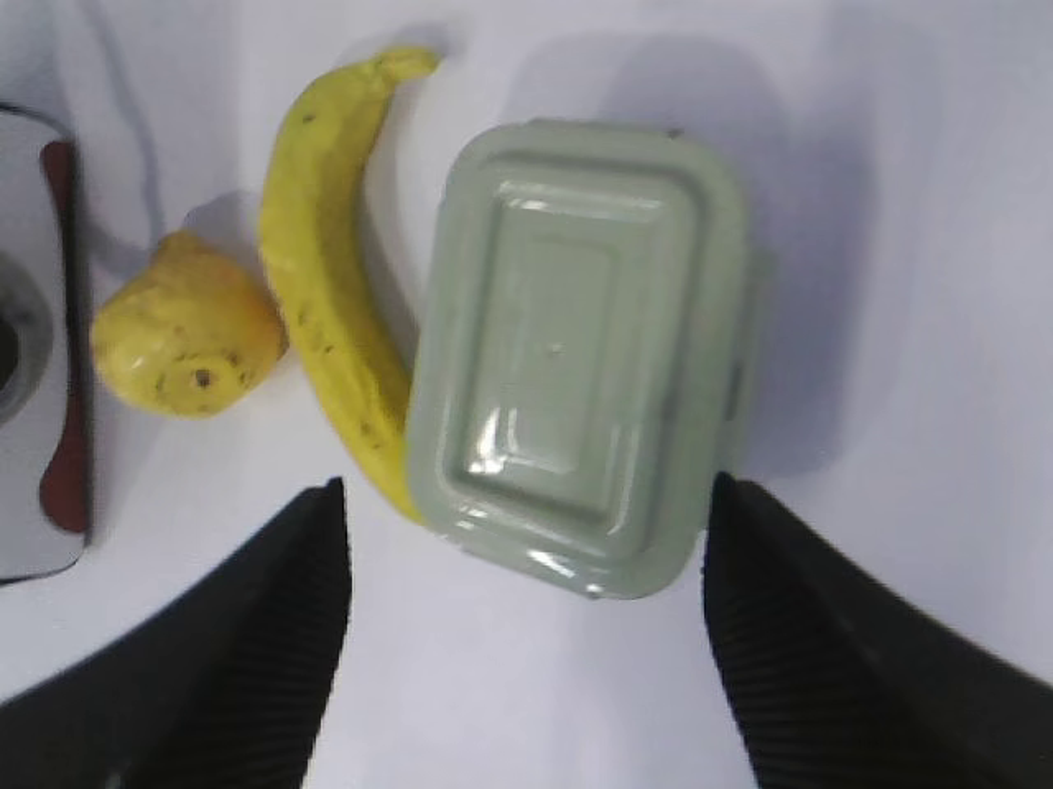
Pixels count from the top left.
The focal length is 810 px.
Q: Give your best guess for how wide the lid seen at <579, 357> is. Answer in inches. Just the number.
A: 4.0
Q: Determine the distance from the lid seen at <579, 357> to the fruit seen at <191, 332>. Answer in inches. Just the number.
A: 6.6
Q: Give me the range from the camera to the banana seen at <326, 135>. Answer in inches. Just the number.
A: 12.6
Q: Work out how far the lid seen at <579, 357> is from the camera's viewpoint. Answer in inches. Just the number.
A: 9.6
